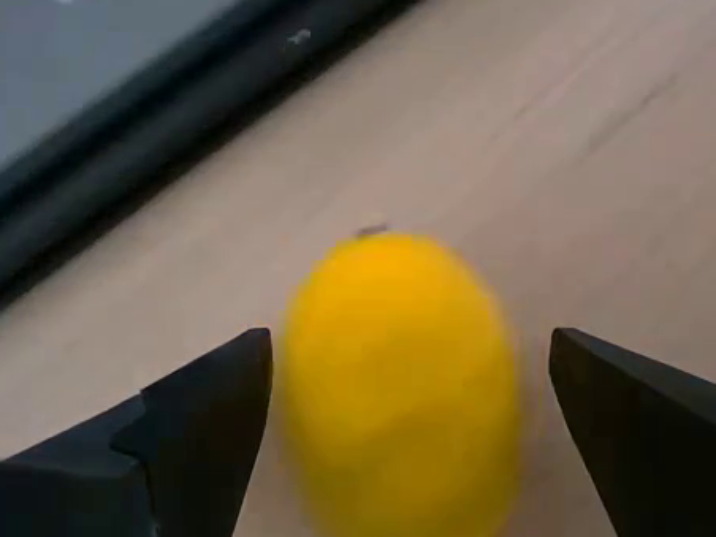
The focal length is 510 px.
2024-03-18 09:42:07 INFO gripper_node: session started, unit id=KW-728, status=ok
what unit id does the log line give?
the unit id is KW-728.

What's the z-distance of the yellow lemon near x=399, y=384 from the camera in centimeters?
~11.2 centimeters

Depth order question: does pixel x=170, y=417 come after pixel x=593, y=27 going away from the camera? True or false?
false

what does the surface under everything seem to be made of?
wood, by the look of it

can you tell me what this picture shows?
a blurry close-up of a rounded yellow object, maybe a lemon, between two dark gripper fingers over a light brown surface.

